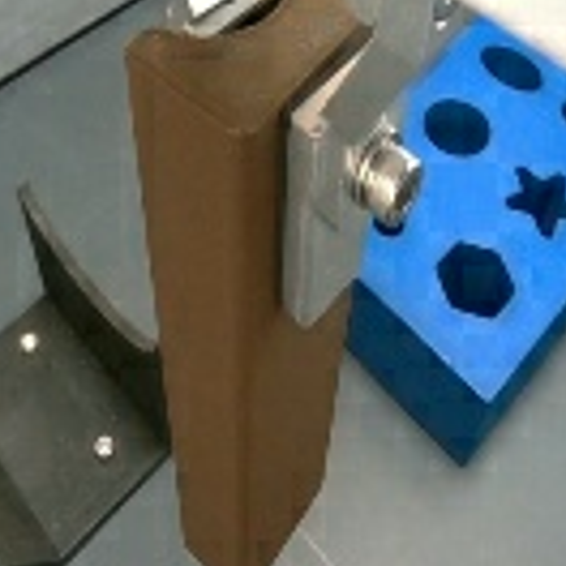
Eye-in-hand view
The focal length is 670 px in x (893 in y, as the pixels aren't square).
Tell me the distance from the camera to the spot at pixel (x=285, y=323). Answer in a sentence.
I'd say 0.155 meters.
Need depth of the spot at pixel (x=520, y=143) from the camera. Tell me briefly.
0.437 meters or so.
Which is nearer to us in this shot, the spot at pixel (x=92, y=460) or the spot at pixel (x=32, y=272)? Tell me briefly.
Looks like the spot at pixel (x=92, y=460).
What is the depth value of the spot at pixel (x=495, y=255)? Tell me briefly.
Looks like 0.389 meters.
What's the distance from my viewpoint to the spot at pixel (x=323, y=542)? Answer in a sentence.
The spot at pixel (x=323, y=542) sits about 0.348 meters away.
